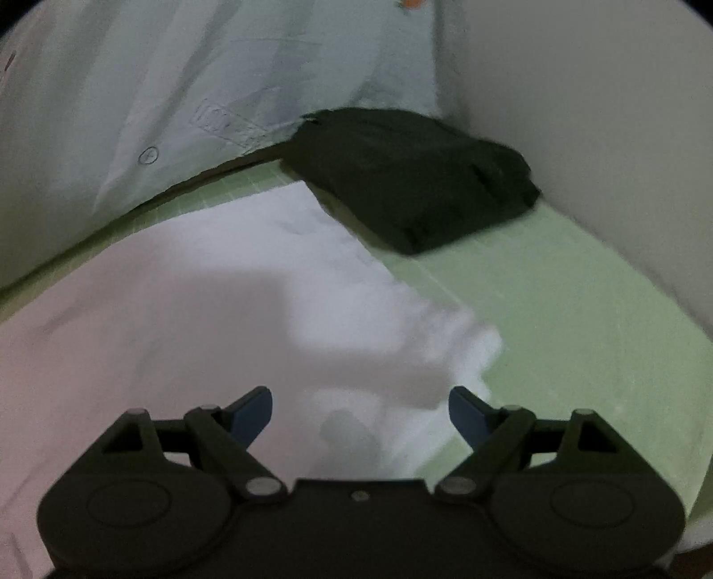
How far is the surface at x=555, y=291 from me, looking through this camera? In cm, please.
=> About 30.1 centimetres from the camera.
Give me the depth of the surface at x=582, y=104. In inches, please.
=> Its depth is about 11.0 inches.
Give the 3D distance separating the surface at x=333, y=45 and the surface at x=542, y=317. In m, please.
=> roughly 0.412 metres
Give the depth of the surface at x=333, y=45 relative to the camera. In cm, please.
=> Around 33.6 centimetres.
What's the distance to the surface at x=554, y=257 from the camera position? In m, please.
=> 0.336 metres.
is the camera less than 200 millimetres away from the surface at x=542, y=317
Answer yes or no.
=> No.
